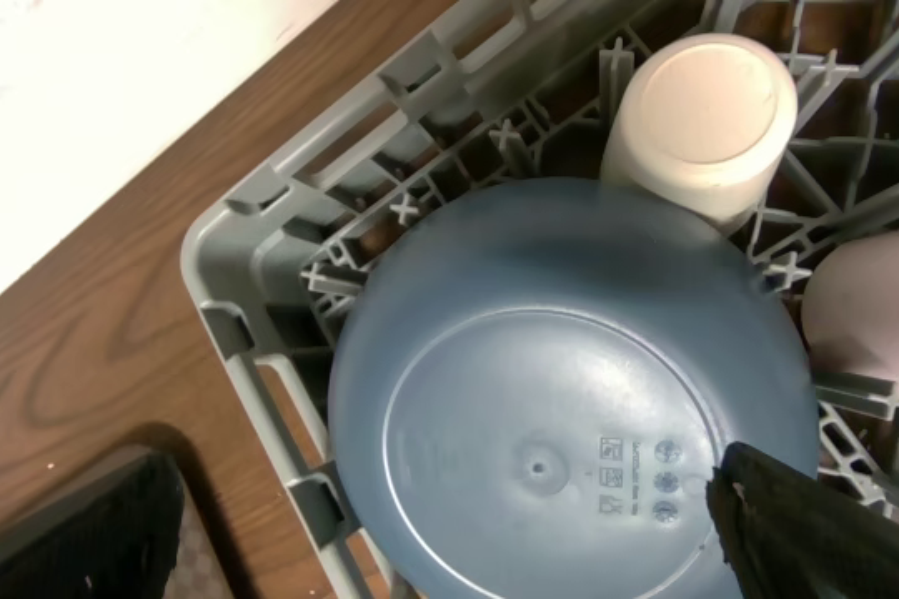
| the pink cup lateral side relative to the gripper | right |
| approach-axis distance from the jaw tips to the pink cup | 0.092m |
